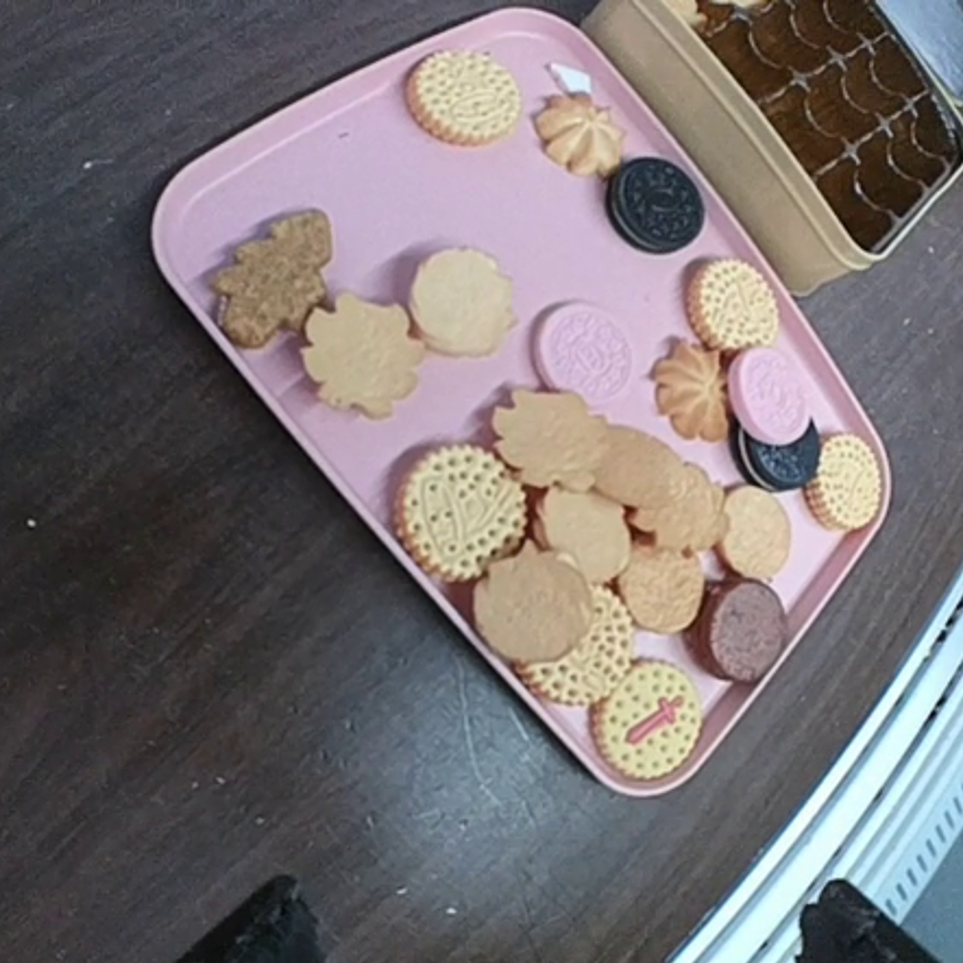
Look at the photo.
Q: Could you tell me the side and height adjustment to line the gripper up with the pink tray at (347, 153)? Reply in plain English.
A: I'd say 8.3cm left and 12.2cm up.
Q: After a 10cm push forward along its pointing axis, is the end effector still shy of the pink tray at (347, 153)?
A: yes
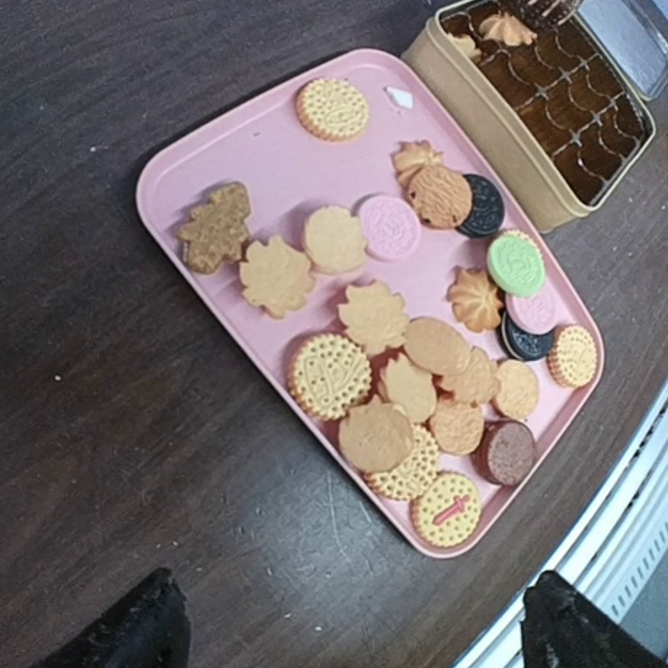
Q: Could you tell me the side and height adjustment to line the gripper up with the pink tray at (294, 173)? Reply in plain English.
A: I'd say 3.8cm left and 6.6cm up.
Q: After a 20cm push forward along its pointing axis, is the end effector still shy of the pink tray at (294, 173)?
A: yes
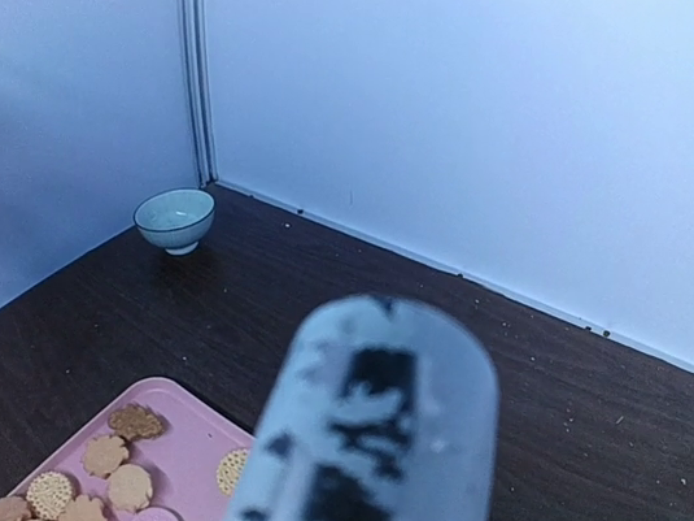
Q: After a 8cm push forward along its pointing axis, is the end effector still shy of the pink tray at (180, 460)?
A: yes
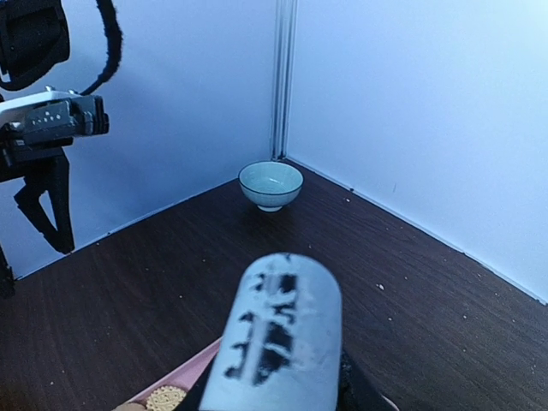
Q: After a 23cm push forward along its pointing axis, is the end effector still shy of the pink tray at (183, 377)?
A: no
